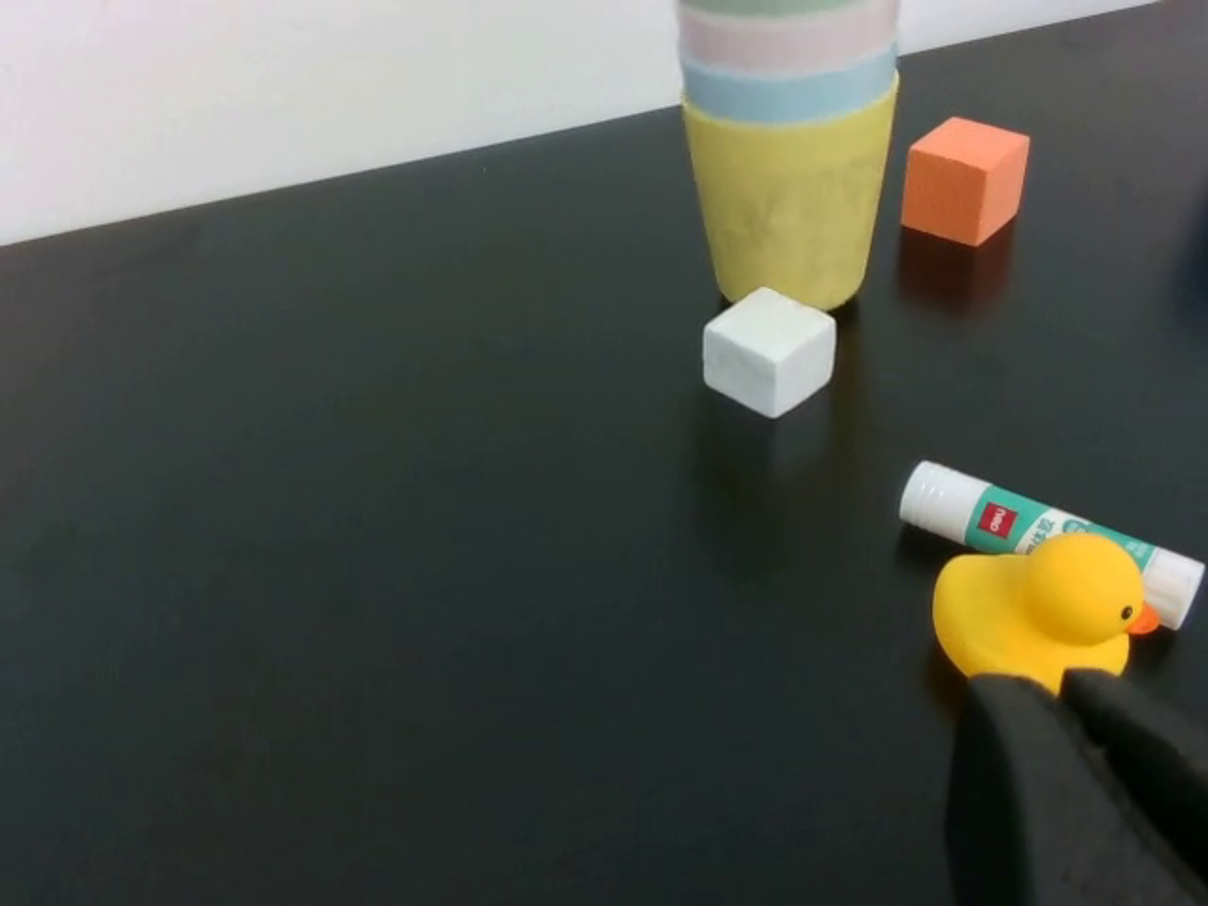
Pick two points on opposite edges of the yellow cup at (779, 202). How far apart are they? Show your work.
Real size ≈ 6.9 cm
Endpoints: (703, 212), (880, 190)
Size in the image = √((880 − 703)² + (212 − 190)²) = 178 px
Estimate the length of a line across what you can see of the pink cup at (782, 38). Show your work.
Real size ≈ 7.2 cm
Endpoints: (682, 41), (895, 36)
Size in the image = √((895 − 682)² + (41 − 36)²) = 213 px
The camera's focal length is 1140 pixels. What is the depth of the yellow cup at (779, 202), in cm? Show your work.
Distance from the camera = focal length × real size ÷ size in the image = 1140 × 6.9 ÷ 178 = 44.2 cm
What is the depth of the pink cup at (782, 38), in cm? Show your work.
Distance from the camera = focal length × real size ÷ size in the image = 1140 × 7.2 ÷ 213 = 38.5 cm
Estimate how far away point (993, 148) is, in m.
0.48
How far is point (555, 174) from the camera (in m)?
0.58
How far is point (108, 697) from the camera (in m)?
0.33
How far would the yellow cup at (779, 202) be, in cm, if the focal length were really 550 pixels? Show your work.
Distance from the camera = focal length × real size ÷ size in the image = 550 × 6.9 ÷ 178 = 21.3 cm
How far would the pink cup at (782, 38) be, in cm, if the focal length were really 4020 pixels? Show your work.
Distance from the camera = focal length × real size ÷ size in the image = 4020 × 7.2 ÷ 213 = 135.9 cm
